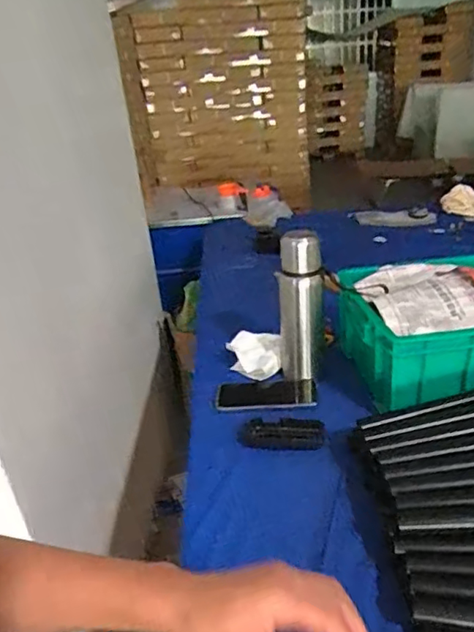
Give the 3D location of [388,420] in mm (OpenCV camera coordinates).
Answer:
(195, 137, 688)

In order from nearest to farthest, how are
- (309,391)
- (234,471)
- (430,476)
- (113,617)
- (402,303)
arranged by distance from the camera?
(113,617)
(430,476)
(234,471)
(402,303)
(309,391)

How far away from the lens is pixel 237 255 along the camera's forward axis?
5.129ft

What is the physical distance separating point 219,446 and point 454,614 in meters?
0.387

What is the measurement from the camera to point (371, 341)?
2.660 feet

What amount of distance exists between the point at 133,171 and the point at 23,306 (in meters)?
0.804

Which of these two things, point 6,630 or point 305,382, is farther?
point 305,382

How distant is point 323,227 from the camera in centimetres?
162.1

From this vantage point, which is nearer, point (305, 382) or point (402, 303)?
point (402, 303)

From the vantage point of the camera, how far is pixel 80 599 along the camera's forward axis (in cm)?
38.4

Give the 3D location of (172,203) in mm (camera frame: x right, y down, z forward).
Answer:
(-213, -360, 1959)

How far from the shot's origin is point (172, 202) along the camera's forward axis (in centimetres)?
196.4

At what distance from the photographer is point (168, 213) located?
1.950 m

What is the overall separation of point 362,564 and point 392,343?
296mm

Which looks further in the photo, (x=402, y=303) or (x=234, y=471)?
(x=402, y=303)

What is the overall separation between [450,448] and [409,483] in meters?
0.077

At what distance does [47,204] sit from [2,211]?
0.096m

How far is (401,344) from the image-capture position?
28.69 inches

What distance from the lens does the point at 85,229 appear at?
926 mm

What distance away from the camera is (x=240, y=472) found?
27.87 inches

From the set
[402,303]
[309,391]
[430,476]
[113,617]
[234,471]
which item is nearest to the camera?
[113,617]

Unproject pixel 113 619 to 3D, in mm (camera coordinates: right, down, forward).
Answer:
(-90, 222, 379)

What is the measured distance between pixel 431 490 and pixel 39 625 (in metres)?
0.396
